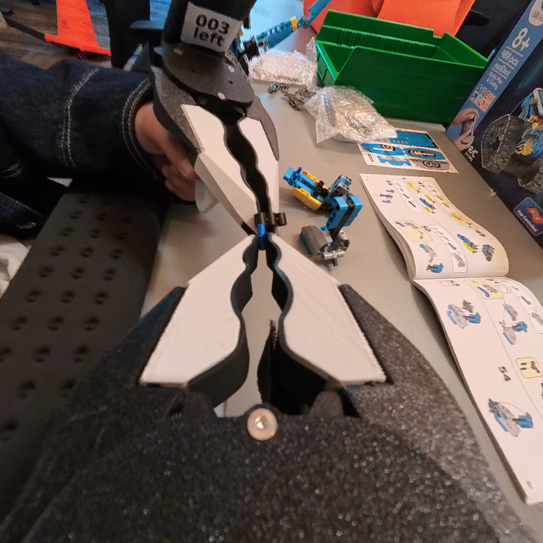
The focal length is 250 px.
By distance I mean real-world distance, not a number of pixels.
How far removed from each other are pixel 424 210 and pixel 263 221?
0.295 metres

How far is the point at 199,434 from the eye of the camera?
5.1 centimetres

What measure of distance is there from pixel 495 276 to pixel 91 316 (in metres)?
0.420

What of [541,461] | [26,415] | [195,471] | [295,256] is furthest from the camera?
[541,461]

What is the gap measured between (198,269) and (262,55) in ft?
1.733

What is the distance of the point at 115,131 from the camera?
21.6cm

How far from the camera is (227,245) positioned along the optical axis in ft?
0.882

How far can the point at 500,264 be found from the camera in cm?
30.4

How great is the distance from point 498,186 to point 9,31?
333.7cm

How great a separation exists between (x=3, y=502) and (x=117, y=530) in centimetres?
16.6

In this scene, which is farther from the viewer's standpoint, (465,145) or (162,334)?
(465,145)

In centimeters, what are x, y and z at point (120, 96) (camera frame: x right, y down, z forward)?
(-13.2, -15.3, 21.0)

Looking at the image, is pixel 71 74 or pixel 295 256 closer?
pixel 295 256

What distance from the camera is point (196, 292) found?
91 millimetres

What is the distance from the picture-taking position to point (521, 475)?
0.199 metres

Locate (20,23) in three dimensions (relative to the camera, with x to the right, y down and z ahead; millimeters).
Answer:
(-2043, -2016, 1917)

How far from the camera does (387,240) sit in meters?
0.316

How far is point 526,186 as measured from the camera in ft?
1.211

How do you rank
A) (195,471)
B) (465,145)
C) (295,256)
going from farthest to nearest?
(465,145)
(295,256)
(195,471)

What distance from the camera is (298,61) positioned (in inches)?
20.26

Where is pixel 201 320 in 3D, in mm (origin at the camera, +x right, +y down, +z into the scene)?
(-23, 15, 81)

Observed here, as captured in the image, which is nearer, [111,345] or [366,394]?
[366,394]

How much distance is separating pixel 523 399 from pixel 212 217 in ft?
1.119
